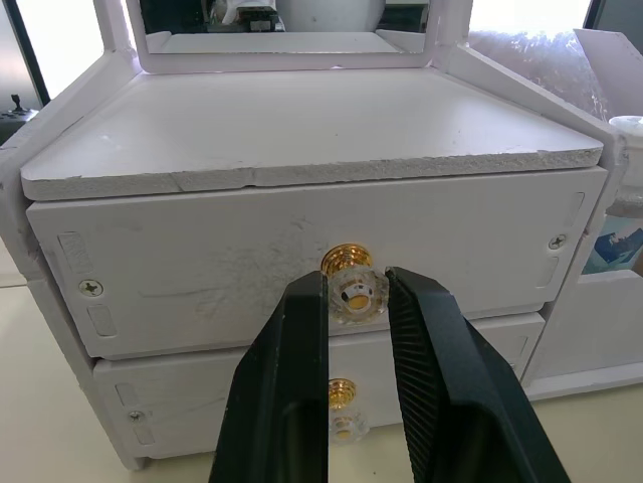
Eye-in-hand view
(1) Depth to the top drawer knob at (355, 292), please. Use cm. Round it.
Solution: About 10 centimeters.
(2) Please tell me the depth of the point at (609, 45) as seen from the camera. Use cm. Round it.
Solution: Close to 22 centimeters.
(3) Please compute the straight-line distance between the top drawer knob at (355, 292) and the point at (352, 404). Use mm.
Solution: That's roughly 63 millimeters.
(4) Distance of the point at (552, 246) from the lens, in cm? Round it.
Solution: The point at (552, 246) sits about 12 centimeters away.
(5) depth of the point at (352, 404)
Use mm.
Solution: Around 139 millimeters.
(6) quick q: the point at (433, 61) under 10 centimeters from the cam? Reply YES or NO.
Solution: NO
